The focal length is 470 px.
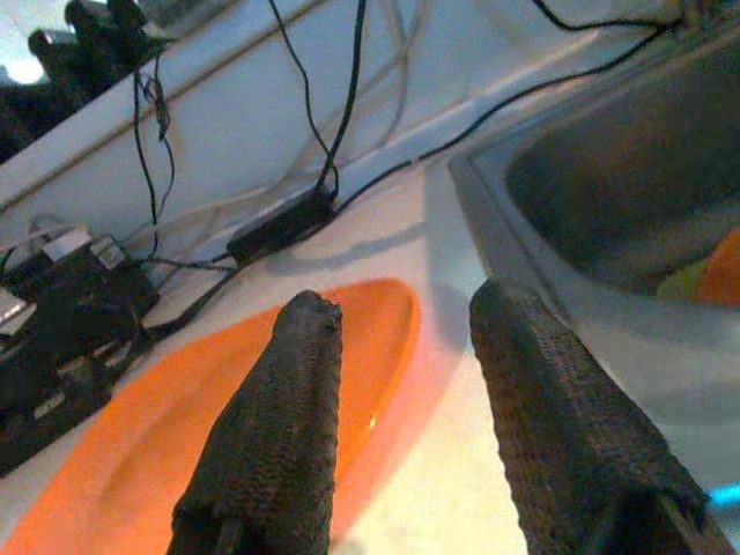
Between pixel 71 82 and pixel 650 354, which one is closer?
pixel 650 354

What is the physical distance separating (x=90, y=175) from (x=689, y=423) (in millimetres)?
650

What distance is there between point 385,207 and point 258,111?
19.1 cm

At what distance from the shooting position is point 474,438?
0.16 metres

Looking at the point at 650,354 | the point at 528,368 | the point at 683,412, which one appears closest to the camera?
the point at 528,368

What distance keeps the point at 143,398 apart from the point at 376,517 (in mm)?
231

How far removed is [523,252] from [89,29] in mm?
586

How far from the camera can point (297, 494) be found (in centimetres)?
6.1

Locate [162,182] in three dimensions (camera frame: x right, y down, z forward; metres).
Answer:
(-0.257, -0.119, 0.562)

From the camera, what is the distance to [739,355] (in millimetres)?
134

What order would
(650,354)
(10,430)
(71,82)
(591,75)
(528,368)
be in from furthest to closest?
(71,82), (591,75), (10,430), (650,354), (528,368)

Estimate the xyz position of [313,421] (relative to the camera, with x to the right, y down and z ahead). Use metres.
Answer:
(-0.009, 0.021, 0.067)

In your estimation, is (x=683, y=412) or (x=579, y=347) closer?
(x=579, y=347)

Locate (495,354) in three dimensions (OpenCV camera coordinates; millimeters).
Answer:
(22, 13, 83)

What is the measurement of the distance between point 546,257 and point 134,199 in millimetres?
521

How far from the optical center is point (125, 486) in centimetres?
25.7

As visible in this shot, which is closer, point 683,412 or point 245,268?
point 683,412

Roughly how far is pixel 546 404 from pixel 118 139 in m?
0.61

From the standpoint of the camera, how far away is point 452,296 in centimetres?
25.3

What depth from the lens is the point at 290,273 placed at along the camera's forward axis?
43.5cm

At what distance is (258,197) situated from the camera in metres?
0.56

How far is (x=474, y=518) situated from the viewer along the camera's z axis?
0.446ft

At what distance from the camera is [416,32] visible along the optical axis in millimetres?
481
